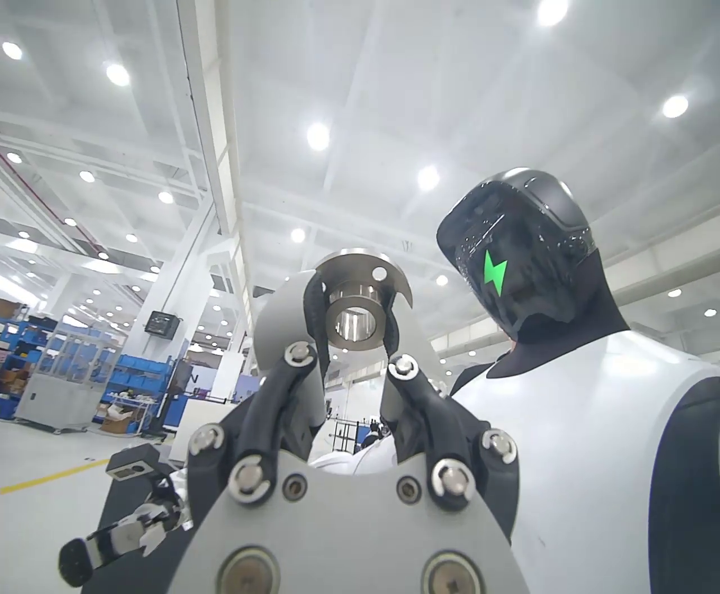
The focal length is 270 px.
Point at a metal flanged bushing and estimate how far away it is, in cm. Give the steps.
Pixel: (361, 279)
Edges: (358, 248), (375, 348)
Span in the image = sqrt((375 - 358)^2 + (348 - 248)^2) = 101 px
Physical span ≈ 5.0 cm
Distance = focal length * physical span / span in the image = 270 * 5.0 / 101 = 13.4 cm
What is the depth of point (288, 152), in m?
4.798
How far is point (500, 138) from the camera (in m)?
4.074
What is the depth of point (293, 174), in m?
5.148
